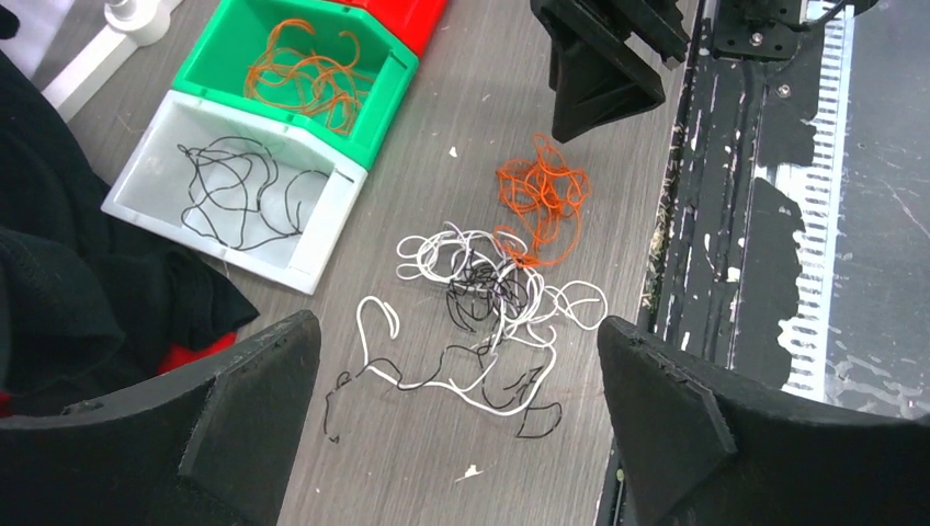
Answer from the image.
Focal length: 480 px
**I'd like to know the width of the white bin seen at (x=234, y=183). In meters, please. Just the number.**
0.120

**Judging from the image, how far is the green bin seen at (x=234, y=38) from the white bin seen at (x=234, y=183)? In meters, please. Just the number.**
0.136

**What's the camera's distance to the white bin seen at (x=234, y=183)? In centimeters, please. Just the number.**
45.6

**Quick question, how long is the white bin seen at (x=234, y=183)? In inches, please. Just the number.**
7.3

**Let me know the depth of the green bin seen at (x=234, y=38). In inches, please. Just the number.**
17.5

